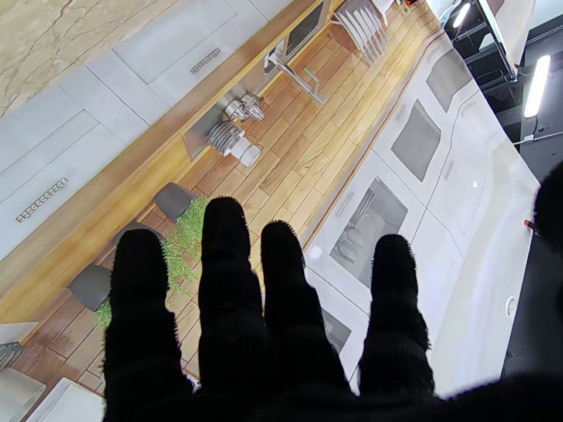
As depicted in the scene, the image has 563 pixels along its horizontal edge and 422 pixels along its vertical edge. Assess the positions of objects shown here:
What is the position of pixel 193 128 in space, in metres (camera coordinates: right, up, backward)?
(-0.152, 0.145, -0.567)

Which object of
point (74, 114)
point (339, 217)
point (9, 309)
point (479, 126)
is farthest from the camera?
point (479, 126)

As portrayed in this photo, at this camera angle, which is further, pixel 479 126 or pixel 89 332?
pixel 479 126

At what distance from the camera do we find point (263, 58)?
65.0cm

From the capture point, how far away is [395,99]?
0.791m

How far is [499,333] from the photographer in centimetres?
82.0

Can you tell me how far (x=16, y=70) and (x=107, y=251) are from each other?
248 mm

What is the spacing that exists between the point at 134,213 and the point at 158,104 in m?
0.188

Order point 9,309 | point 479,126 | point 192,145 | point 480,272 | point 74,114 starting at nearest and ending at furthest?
point 9,309, point 74,114, point 192,145, point 480,272, point 479,126

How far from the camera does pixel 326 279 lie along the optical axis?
0.597 m

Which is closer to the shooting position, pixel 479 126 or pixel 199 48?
pixel 199 48

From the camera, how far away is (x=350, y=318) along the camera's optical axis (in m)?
0.601

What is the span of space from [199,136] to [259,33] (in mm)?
273

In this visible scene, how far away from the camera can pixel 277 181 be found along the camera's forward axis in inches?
23.91

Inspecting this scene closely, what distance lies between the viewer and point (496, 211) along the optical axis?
3.000 ft

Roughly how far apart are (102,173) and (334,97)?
0.484m

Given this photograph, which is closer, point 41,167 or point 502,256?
point 41,167

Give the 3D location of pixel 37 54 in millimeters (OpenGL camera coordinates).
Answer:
(-266, 172, -360)

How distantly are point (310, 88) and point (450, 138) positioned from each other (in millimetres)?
452

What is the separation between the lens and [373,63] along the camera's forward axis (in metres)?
0.784

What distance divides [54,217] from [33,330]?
0.149 metres

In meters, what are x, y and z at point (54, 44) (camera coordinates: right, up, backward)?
(-0.257, 0.189, -0.372)

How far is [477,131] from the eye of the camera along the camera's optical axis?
955 mm
